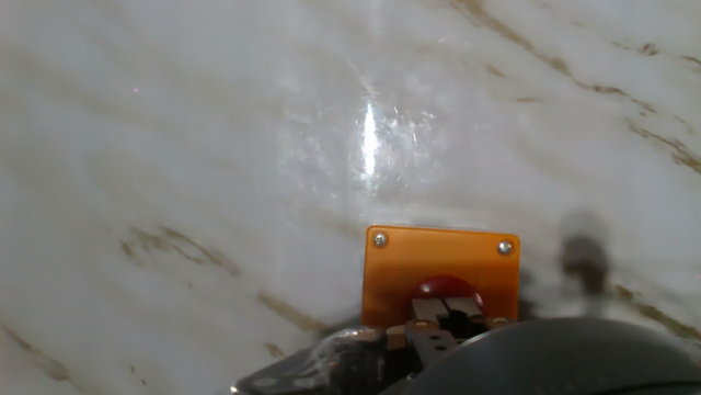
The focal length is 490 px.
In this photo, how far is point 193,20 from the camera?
1.005ft

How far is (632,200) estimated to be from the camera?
29.3cm

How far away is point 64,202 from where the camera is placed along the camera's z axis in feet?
1.01

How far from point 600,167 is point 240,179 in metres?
0.21

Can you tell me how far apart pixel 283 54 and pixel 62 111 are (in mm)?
141

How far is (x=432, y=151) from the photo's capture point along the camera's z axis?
0.30m

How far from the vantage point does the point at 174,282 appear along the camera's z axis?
11.95 inches

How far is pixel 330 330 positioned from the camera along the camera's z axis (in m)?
0.30

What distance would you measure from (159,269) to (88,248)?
0.05 m

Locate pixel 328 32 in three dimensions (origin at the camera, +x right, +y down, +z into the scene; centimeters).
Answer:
(-1.8, -10.2, 30.2)

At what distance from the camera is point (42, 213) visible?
307mm

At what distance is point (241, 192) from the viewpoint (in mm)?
303

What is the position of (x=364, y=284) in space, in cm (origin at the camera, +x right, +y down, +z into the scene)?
(0.3, 4.0, 23.7)

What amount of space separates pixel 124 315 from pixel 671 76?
358 mm

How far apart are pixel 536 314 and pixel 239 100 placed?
0.722 feet

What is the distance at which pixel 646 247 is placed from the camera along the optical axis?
29.2 centimetres

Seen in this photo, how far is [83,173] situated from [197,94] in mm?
85

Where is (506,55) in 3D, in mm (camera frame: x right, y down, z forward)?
(89, -87, 297)
